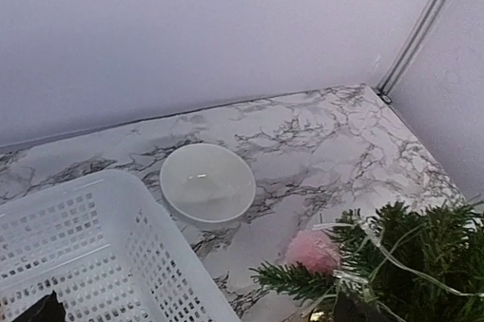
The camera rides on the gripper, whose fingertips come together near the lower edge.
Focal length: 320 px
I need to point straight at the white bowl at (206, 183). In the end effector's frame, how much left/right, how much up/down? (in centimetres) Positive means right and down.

(1.4, 13.3)

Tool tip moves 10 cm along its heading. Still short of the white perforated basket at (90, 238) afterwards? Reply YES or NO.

YES

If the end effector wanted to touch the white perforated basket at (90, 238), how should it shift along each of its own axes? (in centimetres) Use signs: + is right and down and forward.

(-12.4, 15.4, 21.4)

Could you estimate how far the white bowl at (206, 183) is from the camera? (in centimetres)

42.9

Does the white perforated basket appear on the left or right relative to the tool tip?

left

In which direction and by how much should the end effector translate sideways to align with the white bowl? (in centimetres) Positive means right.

1.4

